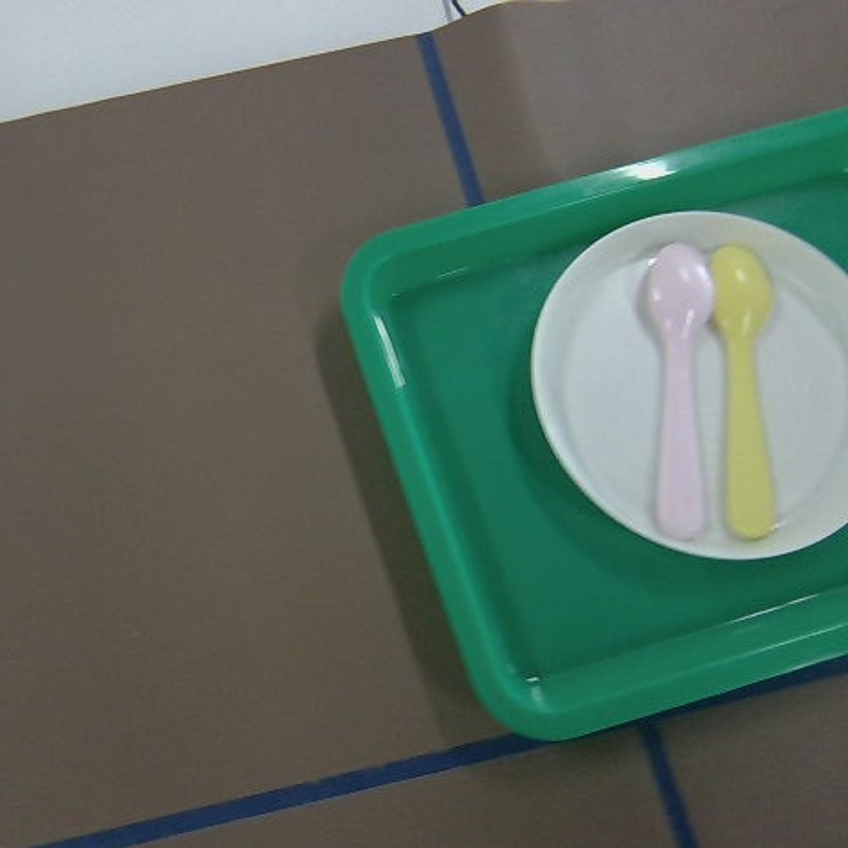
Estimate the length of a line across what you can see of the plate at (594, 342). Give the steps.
True size ≈ 18.2 cm
Edges: (703, 212), (703, 554)
Size in pixels = 554 - 212 = 342 px
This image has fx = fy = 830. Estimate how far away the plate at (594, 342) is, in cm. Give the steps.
Distance from the camera = focal length × true size / size in pixels = 830 × 18.2 / 342 = 44.2 cm
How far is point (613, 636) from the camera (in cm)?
41.2
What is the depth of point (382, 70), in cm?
48.6
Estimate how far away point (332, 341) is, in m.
0.451
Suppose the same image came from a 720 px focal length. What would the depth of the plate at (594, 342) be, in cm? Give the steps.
Distance from the camera = focal length × true size / size in pixels = 720 × 18.2 / 342 = 38.3 cm
